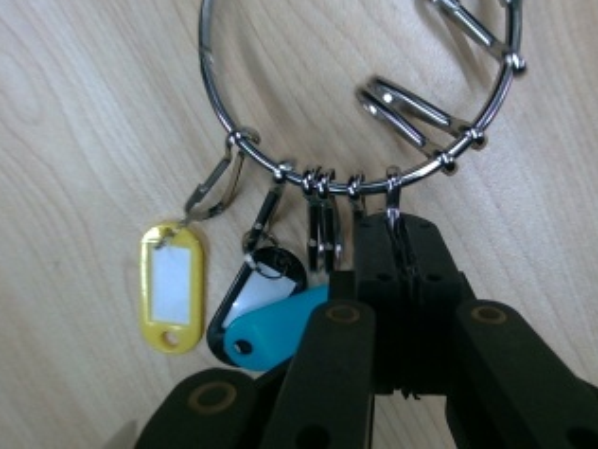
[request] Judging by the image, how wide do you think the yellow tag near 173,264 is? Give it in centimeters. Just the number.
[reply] 2
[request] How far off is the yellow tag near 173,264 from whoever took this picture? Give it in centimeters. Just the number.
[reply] 13
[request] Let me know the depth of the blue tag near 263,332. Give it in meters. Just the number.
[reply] 0.13
